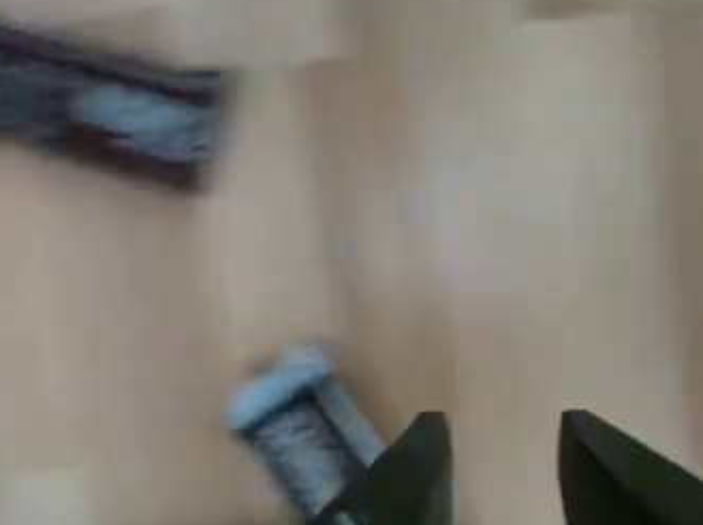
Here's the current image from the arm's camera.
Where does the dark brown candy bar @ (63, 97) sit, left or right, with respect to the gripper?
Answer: left
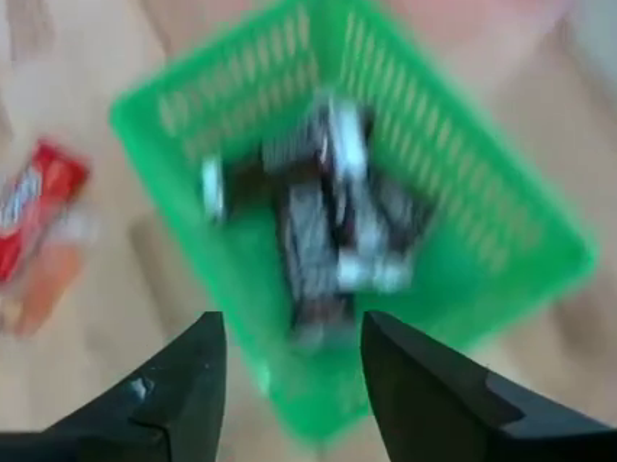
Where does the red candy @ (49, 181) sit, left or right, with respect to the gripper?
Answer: left
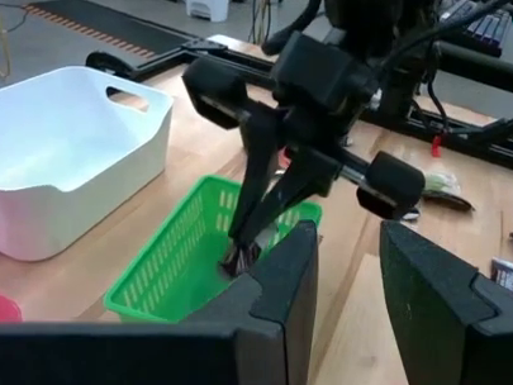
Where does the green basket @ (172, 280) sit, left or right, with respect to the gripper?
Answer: left
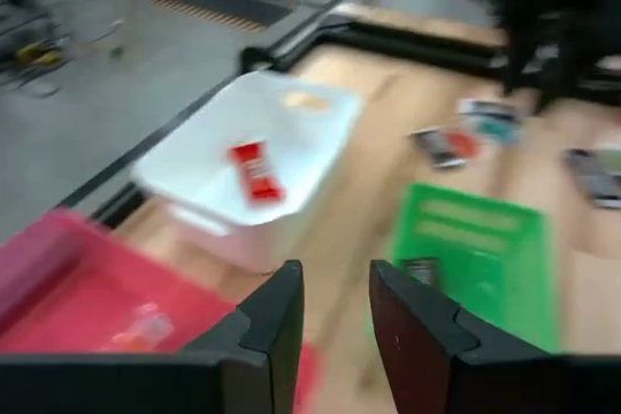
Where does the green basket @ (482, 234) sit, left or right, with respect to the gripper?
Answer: right
